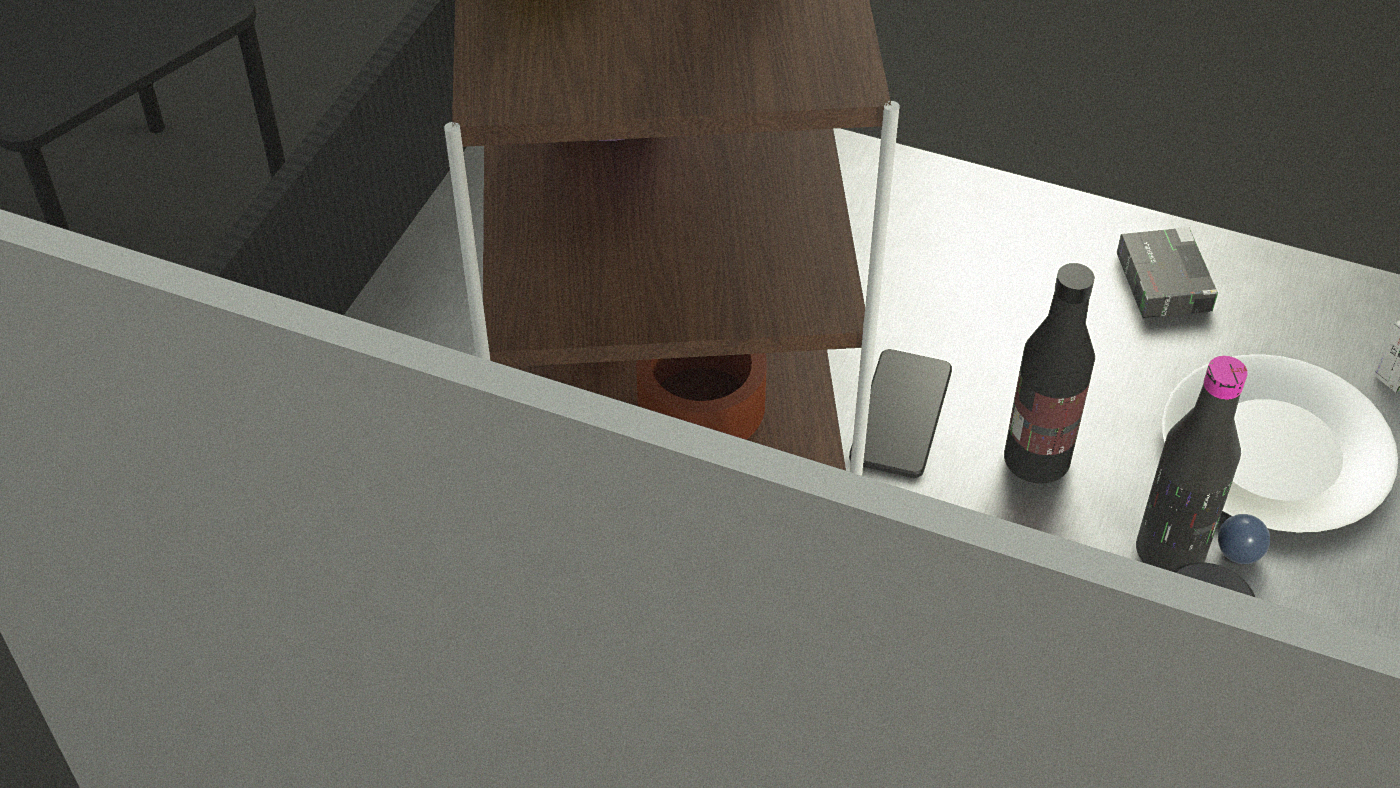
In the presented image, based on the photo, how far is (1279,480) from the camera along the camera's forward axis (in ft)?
5.402

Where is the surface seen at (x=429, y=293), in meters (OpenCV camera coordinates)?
(-0.263, -0.098, 1.806)

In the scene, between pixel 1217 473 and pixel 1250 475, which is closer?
pixel 1217 473

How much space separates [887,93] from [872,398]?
64.5cm

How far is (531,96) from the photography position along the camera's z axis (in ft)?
3.564

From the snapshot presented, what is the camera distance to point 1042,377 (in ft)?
5.089

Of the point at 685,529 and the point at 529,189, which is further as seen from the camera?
the point at 529,189

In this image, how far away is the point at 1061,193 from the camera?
6.223 ft

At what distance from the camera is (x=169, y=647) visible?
1.331 metres

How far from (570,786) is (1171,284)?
839mm

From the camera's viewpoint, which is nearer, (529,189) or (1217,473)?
(529,189)

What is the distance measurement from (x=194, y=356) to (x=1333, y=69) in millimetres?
2823

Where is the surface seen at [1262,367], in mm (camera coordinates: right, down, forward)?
(520, -25, 1721)

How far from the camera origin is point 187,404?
1078 mm

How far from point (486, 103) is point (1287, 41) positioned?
270.6 cm

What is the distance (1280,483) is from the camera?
1644mm

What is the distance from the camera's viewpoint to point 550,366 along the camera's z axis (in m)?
1.464
